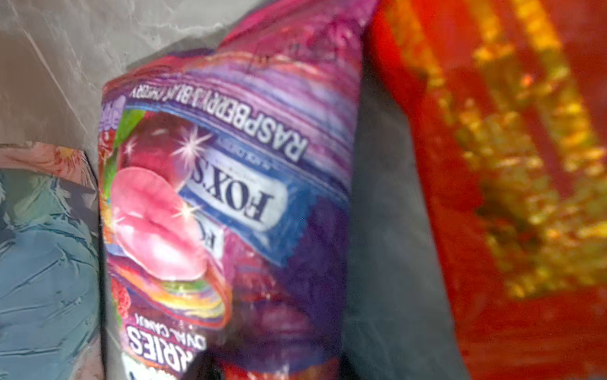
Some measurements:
As the crow flies, the spot at pixel [18, 64] to the red packet at [554, 162] is 14 inches.
Looking at the spot at pixel [230, 25] and the spot at pixel [200, 376], the camera sits closer to the spot at pixel [200, 376].
Looking at the red packet at [554, 162] and the spot at pixel [18, 64], the camera sits closer to the red packet at [554, 162].
